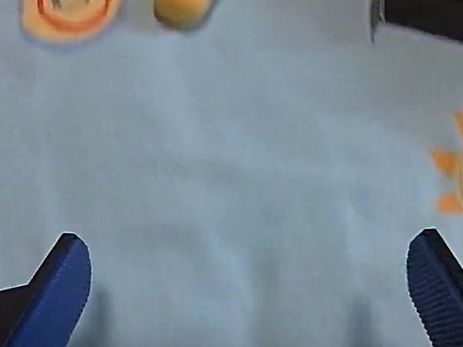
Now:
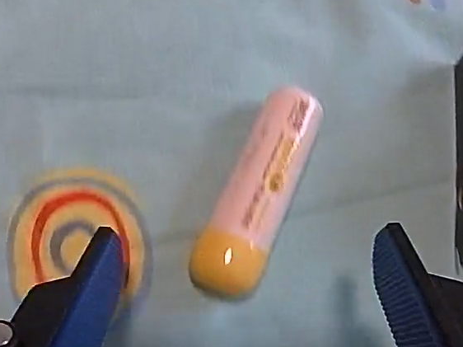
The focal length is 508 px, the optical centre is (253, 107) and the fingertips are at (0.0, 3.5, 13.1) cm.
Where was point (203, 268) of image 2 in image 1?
out of view
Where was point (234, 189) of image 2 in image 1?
out of view
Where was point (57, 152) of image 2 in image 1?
out of view
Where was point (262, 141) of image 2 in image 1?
out of view
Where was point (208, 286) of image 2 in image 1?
[166, 16]
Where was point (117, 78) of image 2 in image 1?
out of view
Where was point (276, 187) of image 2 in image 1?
out of view
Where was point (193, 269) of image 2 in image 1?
[155, 1]
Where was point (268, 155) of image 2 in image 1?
out of view
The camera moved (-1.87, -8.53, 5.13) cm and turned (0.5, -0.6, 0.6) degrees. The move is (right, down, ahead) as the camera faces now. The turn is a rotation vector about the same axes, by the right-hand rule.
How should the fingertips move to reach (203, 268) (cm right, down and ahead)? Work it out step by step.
Same point in image 1: out of view, so can't triangulate
Depth by eye: about 13.6 cm
Right of the camera: about -1.4 cm
Down from the camera: about 4.5 cm
Offset = (right, down, depth) - fingertips = (-1.4, 4.5, 13.6) - (0.0, 3.5, 13.1) = (-1.4, 1.0, 0.5) cm
Between the fingers? maybe
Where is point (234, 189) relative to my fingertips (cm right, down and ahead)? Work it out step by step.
Same point in image 1: out of view, so can't triangulate
Depth by eye: about 14.5 cm
Right of the camera = (x - centre x) * depth / focal length = (234 - 253) * 14.5 / 508 = -0.5 cm
Down from the camera = (y - centre y) * depth / focal length = (189 - 107) * 14.5 / 508 = 2.3 cm
Offset = (right, down, depth) - fingertips = (-0.5, 2.3, 14.5) - (0.0, 3.5, 13.1) = (-0.5, -1.2, 1.4) cm
Between the fingers? no
